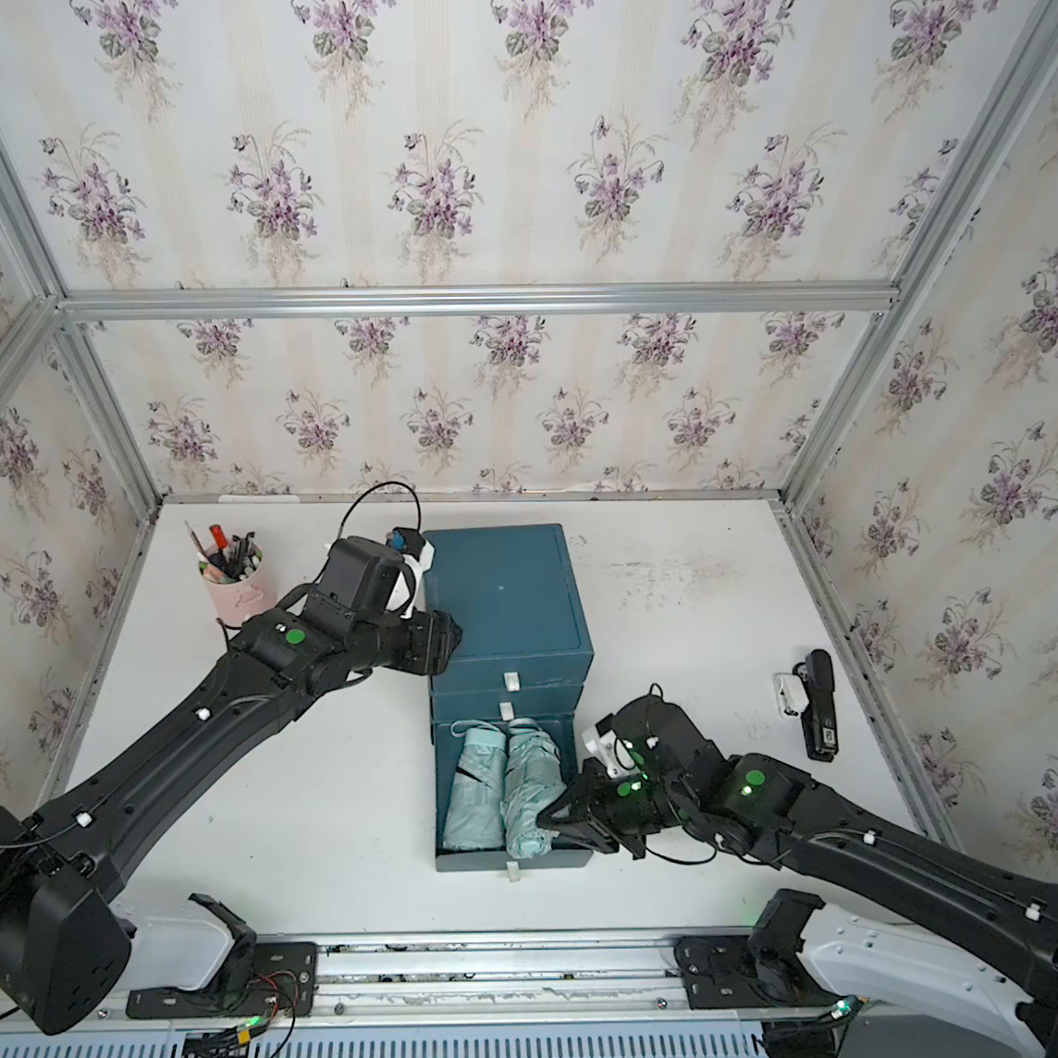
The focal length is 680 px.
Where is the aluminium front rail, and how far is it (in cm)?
(596, 980), 76.3 cm
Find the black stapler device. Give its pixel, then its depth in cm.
(820, 722), 91.4 cm
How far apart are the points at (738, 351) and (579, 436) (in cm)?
28.1
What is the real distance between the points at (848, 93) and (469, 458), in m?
0.71
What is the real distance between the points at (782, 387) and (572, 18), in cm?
62.9
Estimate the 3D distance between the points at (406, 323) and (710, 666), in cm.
69.0
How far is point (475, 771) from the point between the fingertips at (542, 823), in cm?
12.9
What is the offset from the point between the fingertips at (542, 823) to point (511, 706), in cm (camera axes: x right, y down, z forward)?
-2.8, -11.6, 7.5
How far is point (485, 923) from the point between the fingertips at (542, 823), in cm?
14.3
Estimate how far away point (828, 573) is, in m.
1.17
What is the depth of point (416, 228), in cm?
92.2
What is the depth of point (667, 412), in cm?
116.0
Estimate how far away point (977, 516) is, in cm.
88.9
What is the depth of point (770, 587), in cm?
112.3
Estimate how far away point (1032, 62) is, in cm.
74.6
